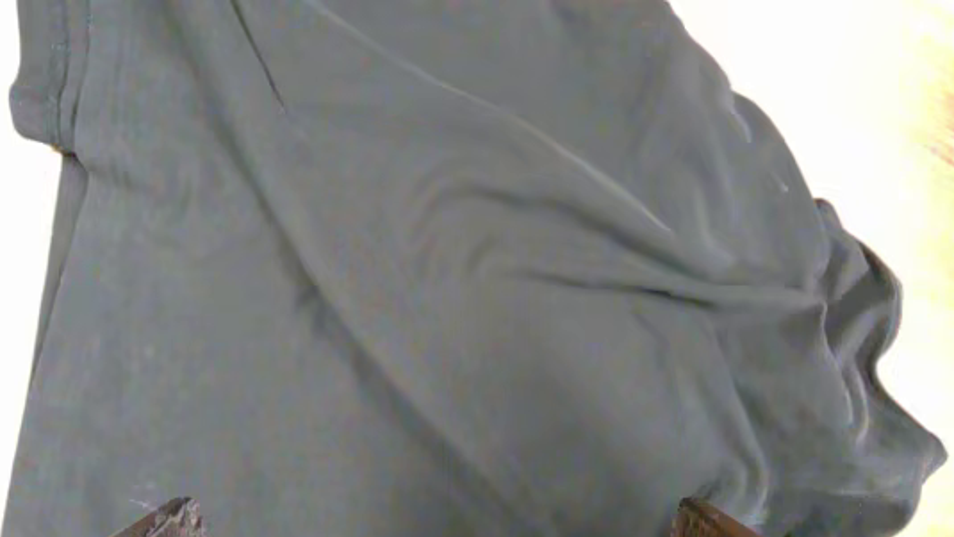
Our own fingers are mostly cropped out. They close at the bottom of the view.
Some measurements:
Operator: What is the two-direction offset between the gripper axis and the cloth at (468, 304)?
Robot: 0.6 inches right; 2.5 inches down.
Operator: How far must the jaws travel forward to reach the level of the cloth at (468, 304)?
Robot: Approximately 9.1 inches.
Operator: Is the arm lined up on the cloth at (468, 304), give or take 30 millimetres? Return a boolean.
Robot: False
